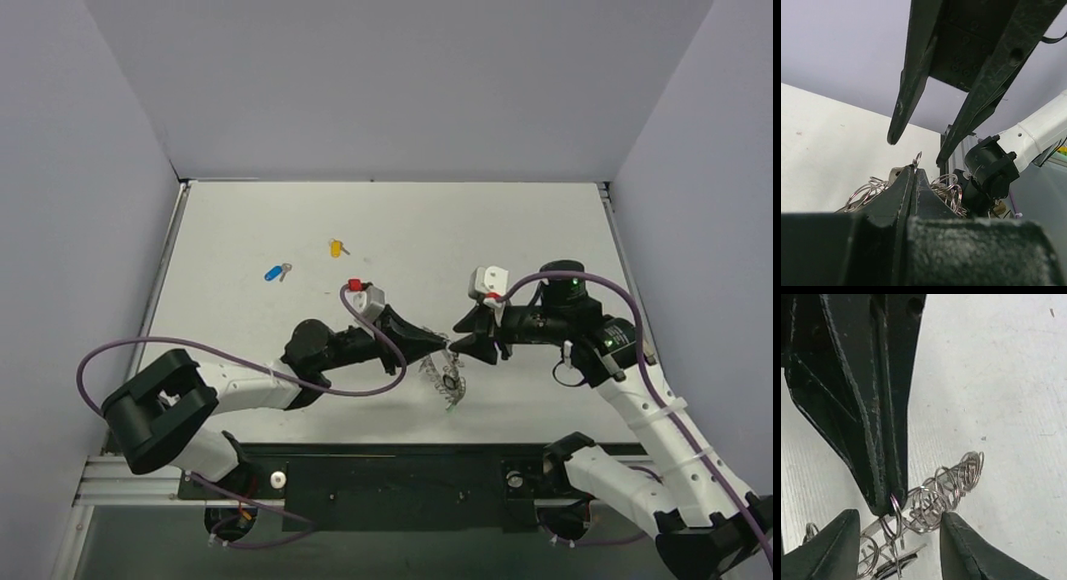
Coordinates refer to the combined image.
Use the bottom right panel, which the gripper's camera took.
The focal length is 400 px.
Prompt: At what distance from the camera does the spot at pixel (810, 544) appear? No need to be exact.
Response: 104 mm

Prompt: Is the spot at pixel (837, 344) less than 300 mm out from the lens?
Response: yes

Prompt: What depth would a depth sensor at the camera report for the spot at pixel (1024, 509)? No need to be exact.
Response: 400 mm

